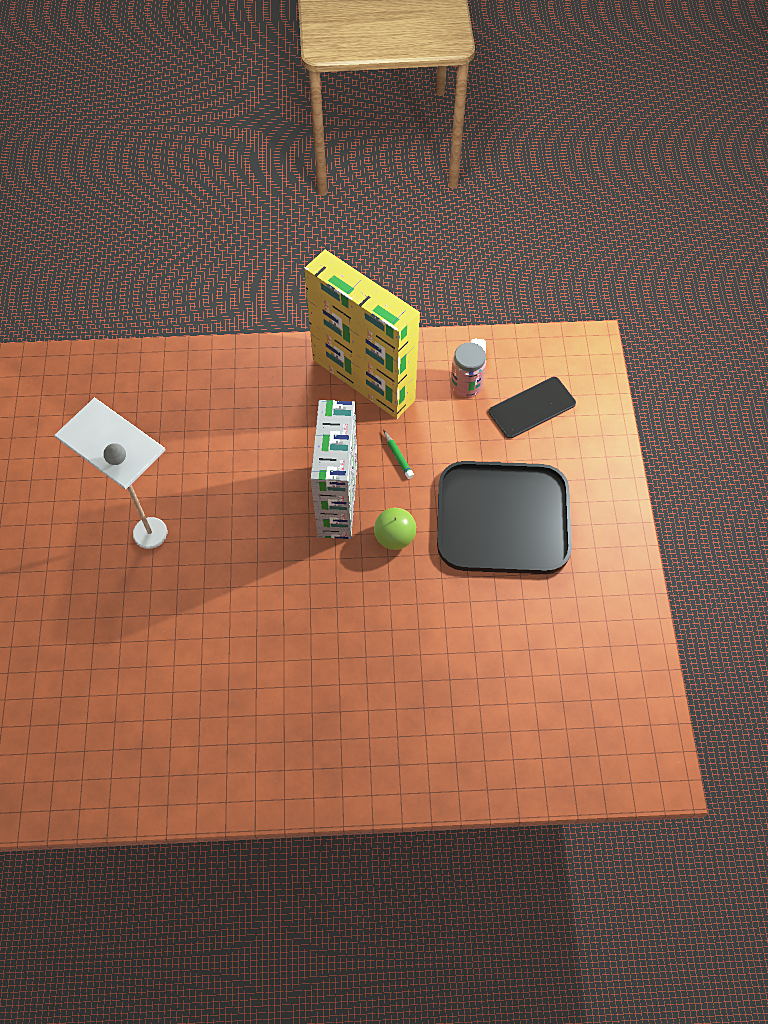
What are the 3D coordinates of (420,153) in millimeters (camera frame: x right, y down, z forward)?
(108, -1062, 3114)

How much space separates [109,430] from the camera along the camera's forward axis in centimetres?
158.0

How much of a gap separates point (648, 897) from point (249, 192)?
84.38 inches

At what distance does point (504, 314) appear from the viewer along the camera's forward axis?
284.6cm

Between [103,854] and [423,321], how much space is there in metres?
1.548

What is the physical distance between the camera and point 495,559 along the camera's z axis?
6.005ft

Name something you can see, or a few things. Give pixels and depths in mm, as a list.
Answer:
- jar [468, 369]: 1902 mm

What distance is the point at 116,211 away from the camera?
3.008 metres

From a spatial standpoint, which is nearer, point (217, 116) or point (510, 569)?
point (510, 569)

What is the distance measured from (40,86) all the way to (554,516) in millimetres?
2337

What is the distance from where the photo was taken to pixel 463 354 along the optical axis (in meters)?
1.909

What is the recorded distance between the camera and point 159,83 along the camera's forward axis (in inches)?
127.74

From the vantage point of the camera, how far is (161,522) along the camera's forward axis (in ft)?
6.088

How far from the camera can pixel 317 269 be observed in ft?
5.853

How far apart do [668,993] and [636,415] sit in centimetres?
135.3

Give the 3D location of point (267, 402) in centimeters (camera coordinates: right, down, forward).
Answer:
(-21.9, -20.6, 198.0)

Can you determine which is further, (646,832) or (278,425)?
(646,832)

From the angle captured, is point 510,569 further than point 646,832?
No
